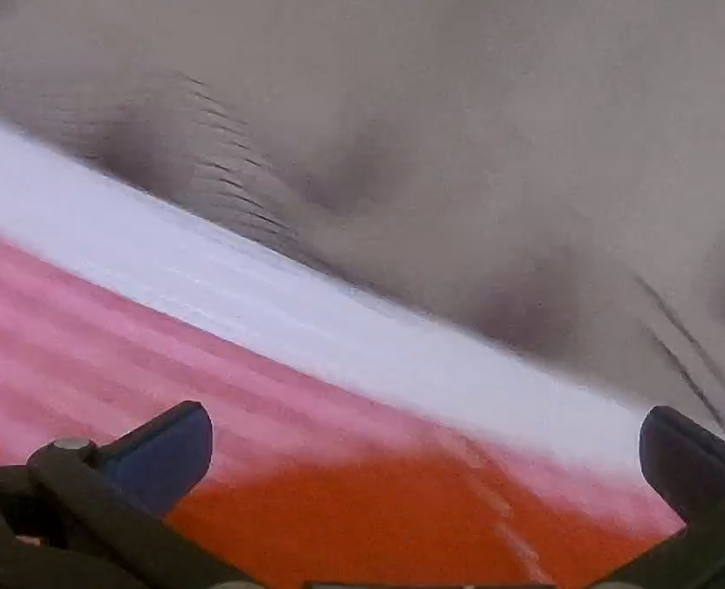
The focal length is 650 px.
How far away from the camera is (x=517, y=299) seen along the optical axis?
37.1 cm

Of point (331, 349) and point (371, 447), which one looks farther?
point (331, 349)

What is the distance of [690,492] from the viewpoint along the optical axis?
110 millimetres

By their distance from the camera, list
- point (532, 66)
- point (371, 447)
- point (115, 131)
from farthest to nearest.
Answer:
point (115, 131) → point (532, 66) → point (371, 447)

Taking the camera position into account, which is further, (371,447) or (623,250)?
(623,250)

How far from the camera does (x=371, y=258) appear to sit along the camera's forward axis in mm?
360

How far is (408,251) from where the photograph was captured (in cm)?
35.7

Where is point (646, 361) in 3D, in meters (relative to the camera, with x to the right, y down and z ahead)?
(0.177, 0.044, 0.384)

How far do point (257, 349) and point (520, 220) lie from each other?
15.8 centimetres

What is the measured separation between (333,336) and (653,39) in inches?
8.70

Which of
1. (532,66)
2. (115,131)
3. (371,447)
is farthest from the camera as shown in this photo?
(115,131)

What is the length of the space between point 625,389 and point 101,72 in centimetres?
37.1

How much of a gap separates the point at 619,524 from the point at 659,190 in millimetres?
180

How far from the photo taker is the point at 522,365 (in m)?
0.375

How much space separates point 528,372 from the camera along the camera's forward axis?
1.213ft

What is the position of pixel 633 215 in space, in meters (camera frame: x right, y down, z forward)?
(0.150, -0.043, 0.341)

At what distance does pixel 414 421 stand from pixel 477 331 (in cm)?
10.6

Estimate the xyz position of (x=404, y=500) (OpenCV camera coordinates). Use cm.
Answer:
(1.5, 7.8, 24.0)

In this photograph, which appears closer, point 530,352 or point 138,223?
point 138,223

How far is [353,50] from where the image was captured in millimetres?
311

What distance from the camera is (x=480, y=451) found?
11.32 inches

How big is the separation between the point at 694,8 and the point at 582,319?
19.1 cm

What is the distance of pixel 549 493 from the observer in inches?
11.36
